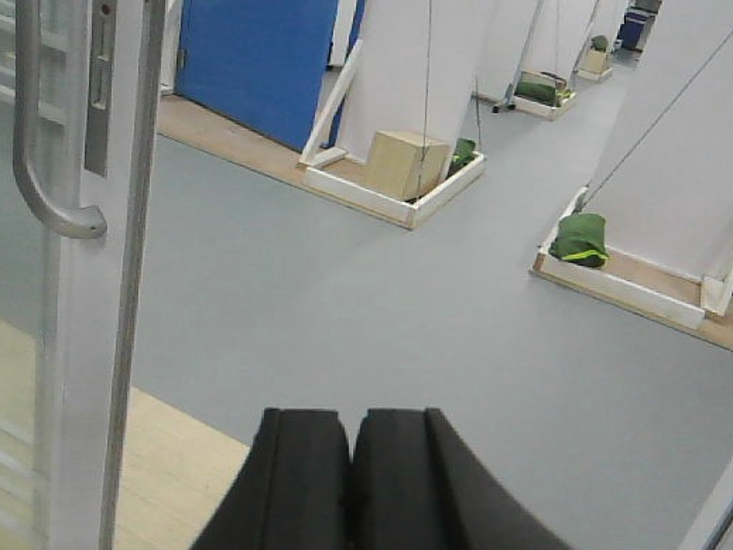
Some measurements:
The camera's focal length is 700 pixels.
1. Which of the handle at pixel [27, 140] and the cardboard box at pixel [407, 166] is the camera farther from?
the cardboard box
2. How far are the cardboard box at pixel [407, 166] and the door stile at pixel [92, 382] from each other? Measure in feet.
7.4 ft
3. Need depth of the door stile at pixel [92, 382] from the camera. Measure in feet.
2.4 ft
